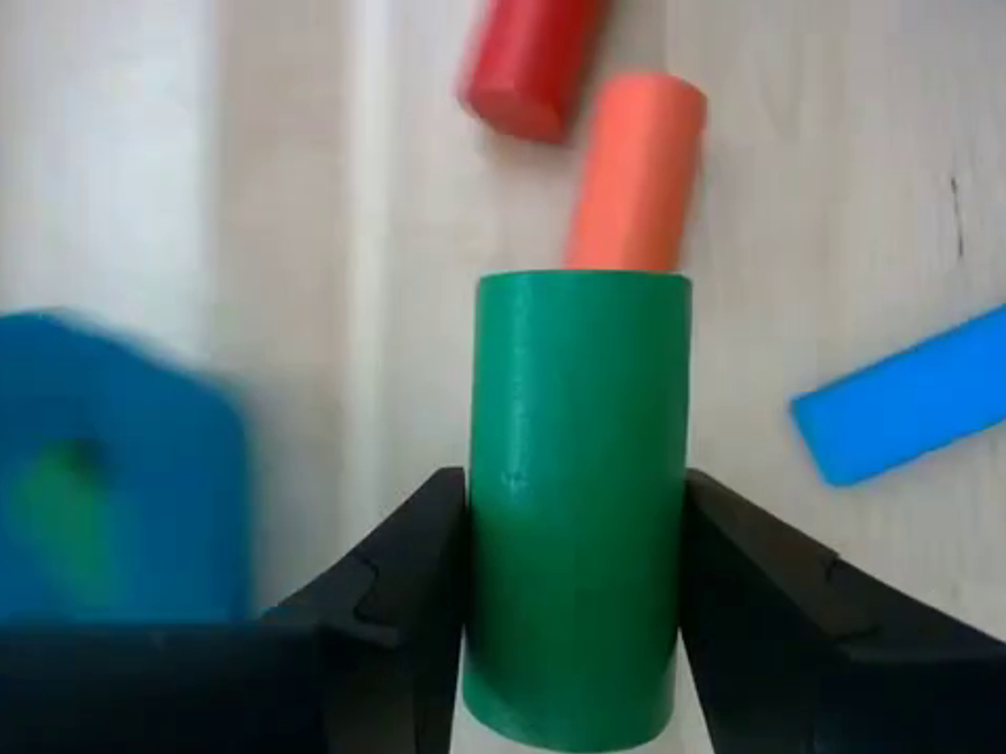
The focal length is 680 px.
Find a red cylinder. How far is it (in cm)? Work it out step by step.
Pixel: (531, 62)
Endpoints: (471, 42), (586, 76)
Size in pixels = √((586 - 471)² + (76 - 42)²) = 120 px
Physical size ≈ 3.2 cm
Distance = focal length × physical size / size in pixels = 680 × 3.2 / 120 = 18.1 cm
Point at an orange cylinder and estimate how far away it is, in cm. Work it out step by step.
Pixel: (634, 180)
Endpoints: (584, 164), (693, 184)
Size in pixels = √((693 - 584)² + (184 - 164)²) = 111 px
Physical size ≈ 2.8 cm
Distance = focal length × physical size / size in pixels = 680 × 2.8 / 111 = 17.2 cm
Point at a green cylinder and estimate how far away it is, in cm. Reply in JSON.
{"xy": [575, 506], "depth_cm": 8.2}
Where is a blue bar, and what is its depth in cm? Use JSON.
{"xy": [973, 378], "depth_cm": 16.0}
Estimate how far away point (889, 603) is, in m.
0.065
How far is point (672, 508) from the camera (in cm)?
8.7
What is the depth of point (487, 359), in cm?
8.9
